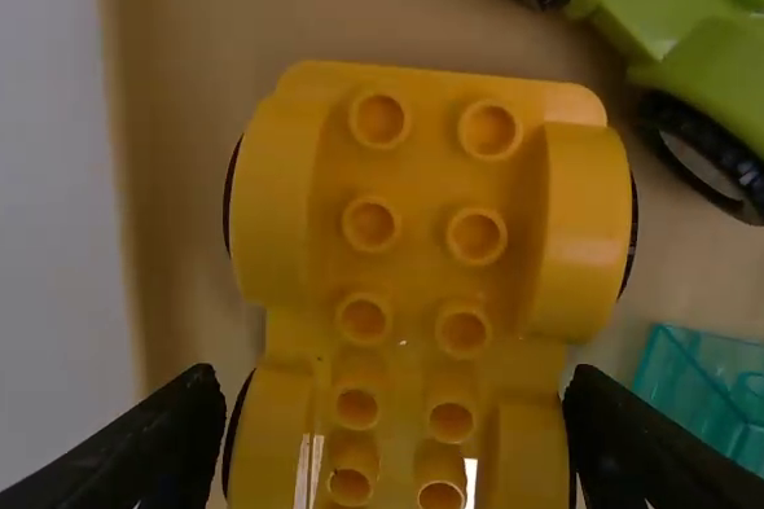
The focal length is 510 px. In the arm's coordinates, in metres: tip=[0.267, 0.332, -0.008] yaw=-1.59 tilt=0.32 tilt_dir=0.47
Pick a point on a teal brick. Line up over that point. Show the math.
Teal brick: at (721, 391)
Spot straight below the gripper: (391, 393)
Error right in the picture ≈ 0.060 m
Error up in the picture ≈ 0.001 m
Picture right, in the arm's axes = (cos(yaw), sin(yaw)) = (cos(-1.59), sin(-1.59)) = (-0.019, -1.000)
Picture up, in the arm's axes = (-sin(yaw), cos(yaw)) = (1.000, -0.019)
Move = error right × picture right + error up × picture up = 0.060 × (-0.019, -1.000) + 0.001 × (1.000, -0.019) = (0.000, -0.060) m
Goal = tip + move = (0.267, 0.332) + (0.000, -0.060) = (0.267, 0.272) m
Distance to move = √(0.000² + (-0.060)²) = 0.060 m
Lined up before moving (within 0.02 m)? 0.060 ≥ 0.02, so no
